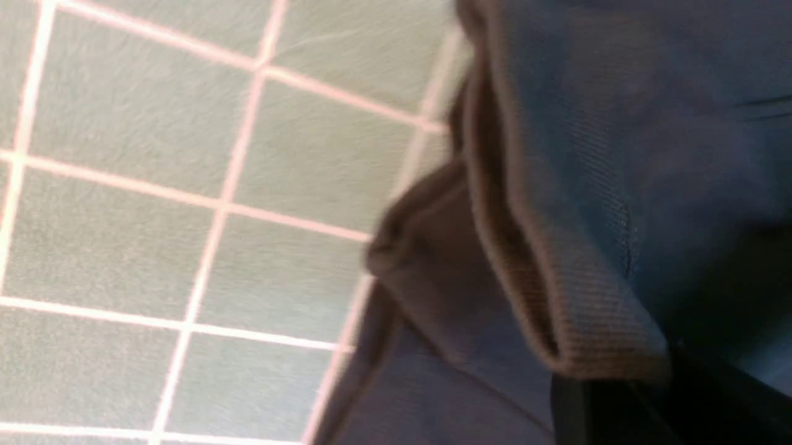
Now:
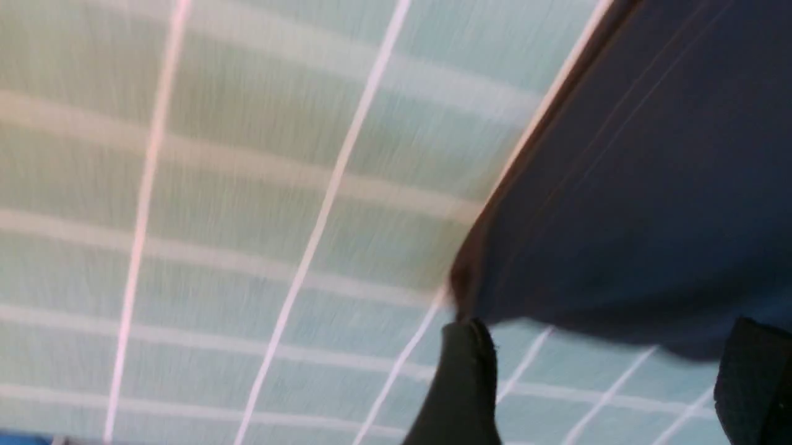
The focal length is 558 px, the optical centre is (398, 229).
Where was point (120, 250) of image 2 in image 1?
out of view
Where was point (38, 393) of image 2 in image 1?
out of view
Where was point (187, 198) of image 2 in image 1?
out of view
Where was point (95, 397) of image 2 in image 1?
out of view
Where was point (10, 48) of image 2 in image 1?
out of view
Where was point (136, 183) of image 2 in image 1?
out of view
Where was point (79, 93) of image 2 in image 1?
out of view
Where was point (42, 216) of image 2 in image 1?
out of view
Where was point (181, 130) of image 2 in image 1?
out of view
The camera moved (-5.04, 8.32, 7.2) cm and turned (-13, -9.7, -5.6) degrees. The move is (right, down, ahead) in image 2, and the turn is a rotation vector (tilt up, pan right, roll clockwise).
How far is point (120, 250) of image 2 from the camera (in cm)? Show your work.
Match in image 1: out of view, so can't triangulate
Depth by eye ≈ 16.8 cm
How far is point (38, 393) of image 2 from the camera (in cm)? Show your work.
Match in image 1: out of view, so can't triangulate
Depth by eye ≈ 19.8 cm
